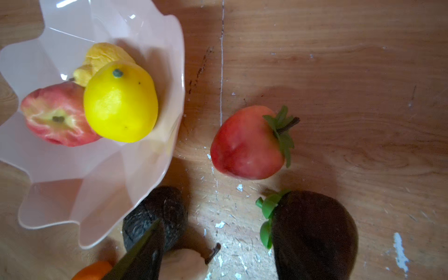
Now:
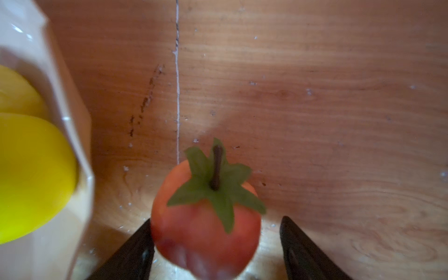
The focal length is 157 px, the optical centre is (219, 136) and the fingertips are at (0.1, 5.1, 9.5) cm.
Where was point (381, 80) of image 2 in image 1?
[361, 45]
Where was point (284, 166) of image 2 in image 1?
[294, 106]
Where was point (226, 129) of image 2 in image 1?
[254, 85]
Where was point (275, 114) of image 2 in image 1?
[288, 72]
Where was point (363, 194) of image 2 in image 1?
[351, 122]
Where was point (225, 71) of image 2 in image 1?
[254, 47]
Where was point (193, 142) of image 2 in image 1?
[231, 94]
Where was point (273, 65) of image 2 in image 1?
[286, 41]
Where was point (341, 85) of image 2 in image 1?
[334, 50]
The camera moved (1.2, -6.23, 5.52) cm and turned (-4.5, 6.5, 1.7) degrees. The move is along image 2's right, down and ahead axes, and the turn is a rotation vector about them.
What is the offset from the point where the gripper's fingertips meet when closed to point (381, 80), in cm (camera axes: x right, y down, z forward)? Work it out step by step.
Match in image 1: (361, 45)
Lens distortion: small, but non-square pixels can throw off triangulation
Depth ≈ 9.8 cm
Right of the camera ≈ 10.2 cm
Down from the camera ≈ -3.3 cm
Offset = (right, down, depth) - fingertips = (10.2, -3.3, 9.8) - (0.1, 5.1, 9.5) = (10.1, -8.4, 0.3) cm
Is that point where the fingertips would close? no
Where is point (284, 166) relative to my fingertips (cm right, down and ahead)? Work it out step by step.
Match in image 1: (294, 106)
Lens distortion: small
Without the rotation = (294, 106) rotated by (4.5, -6.5, -1.7) degrees = (273, 93)
Shift in y = 93 - 166 = -73 px
Pixels from centre = 93 - 136 = -43 px
Depth = (focal length · move down - pixels from centre · move ahead) / shift = (157 · (-6.23) - (-43) · 5.52) / (-73) = (-978.11 - (-237.36)) / (-73) = -740.75 / (-73) = 10.1 cm
Right of the camera ≈ 4.3 cm
Down from the camera ≈ 1.8 cm
Offset = (right, down, depth) - fingertips = (4.3, 1.8, 10.1) - (0.1, 5.1, 9.5) = (4.2, -3.3, 0.6) cm
Is that point where the fingertips would close? no
